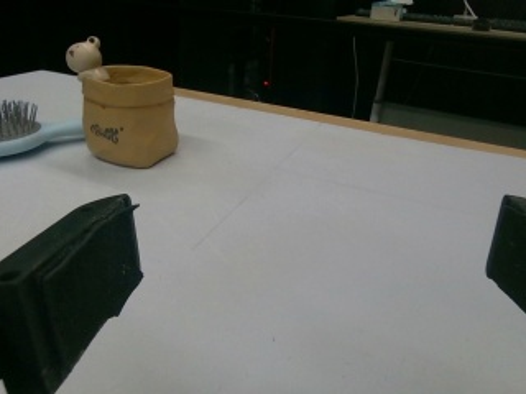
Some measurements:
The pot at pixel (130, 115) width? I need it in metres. It's about 0.078 metres across.
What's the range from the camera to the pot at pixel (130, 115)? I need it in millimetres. I'd say 296 millimetres.
